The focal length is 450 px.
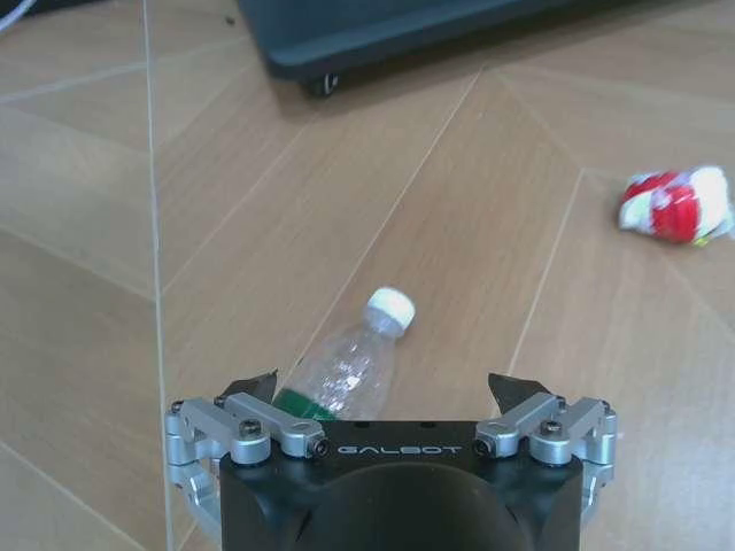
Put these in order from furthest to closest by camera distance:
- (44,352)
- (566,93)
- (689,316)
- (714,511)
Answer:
(566,93) > (44,352) > (689,316) > (714,511)

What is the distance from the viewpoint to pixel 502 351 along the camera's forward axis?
32.4 cm

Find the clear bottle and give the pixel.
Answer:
(348, 365)

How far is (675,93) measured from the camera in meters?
0.459

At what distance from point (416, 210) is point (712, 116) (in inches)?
12.19

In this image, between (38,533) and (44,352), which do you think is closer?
(38,533)

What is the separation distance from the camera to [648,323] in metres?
0.324

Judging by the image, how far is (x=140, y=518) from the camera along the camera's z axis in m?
0.285

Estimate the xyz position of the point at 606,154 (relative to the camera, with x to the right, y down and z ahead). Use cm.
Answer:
(23.1, -11.8, 42.2)

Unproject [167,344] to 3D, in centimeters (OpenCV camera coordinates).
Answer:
(-15.4, 5.2, 35.3)

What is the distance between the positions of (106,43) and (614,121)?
672 mm

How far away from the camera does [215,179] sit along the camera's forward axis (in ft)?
1.493

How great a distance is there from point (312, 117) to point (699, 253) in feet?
1.266

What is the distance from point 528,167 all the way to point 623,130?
107mm

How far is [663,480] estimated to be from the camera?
10.58 inches

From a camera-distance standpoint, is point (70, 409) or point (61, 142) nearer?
point (70, 409)

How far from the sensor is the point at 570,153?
0.426m

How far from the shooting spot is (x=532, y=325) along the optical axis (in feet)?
1.093
